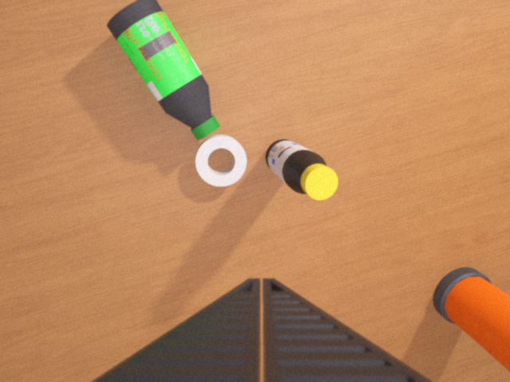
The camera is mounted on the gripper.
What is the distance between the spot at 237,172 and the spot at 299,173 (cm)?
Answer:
around 10.4 centimeters
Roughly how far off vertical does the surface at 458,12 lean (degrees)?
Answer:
around 90 deg
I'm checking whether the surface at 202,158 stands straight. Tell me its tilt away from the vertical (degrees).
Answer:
around 90 deg
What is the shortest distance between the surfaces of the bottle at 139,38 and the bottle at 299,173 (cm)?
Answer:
around 6.7 centimeters
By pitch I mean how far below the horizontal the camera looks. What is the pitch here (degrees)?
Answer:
around 71 deg
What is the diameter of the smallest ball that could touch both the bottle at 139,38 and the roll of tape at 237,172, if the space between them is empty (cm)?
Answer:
around 0.7 centimeters
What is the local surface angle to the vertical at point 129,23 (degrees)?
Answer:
around 76 deg
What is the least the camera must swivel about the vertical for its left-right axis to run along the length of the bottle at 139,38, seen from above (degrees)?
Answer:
around 59 deg
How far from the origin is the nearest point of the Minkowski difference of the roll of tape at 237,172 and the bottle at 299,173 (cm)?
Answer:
around 2.6 centimeters
